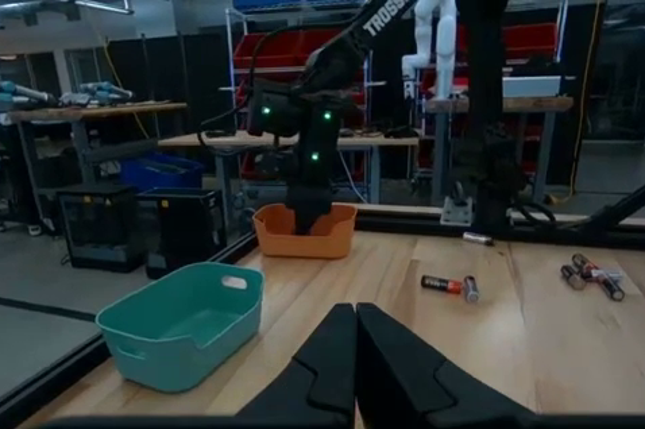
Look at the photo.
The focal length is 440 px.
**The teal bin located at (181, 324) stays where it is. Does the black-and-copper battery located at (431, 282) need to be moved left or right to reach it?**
left

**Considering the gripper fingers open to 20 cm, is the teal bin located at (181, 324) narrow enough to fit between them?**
yes

